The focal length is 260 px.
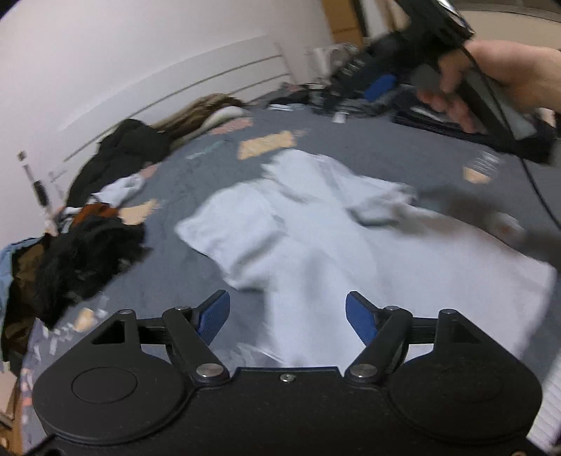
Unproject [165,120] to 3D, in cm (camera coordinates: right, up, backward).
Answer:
(-67.7, 60.5, -124.5)

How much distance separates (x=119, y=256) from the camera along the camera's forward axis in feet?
1.528

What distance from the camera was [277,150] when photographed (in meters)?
0.784

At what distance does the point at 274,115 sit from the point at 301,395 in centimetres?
128.9

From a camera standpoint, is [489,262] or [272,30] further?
[272,30]

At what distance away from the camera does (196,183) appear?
763 mm

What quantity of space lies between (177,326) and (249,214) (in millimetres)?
397

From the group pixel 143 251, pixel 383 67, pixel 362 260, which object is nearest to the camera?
pixel 383 67

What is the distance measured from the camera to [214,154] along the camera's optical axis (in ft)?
3.176

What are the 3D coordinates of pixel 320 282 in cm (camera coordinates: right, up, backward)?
(4.0, -6.4, -31.4)

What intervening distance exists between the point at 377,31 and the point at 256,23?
917 mm

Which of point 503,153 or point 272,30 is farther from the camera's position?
point 272,30

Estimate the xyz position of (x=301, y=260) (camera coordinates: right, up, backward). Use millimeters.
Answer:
(18, -41, -353)

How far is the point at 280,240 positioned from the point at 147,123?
154.3 centimetres

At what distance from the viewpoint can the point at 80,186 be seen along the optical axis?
1.107 meters

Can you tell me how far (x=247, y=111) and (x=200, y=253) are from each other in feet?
4.254

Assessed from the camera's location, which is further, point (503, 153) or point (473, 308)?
point (503, 153)

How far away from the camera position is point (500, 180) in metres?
0.363

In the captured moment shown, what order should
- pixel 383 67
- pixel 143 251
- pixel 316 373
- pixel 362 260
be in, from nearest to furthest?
pixel 316 373 < pixel 383 67 < pixel 362 260 < pixel 143 251

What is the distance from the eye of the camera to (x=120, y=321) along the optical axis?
80 mm

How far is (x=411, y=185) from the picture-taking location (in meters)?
0.443

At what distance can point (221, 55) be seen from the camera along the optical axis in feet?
4.870

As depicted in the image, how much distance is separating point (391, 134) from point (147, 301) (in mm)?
699
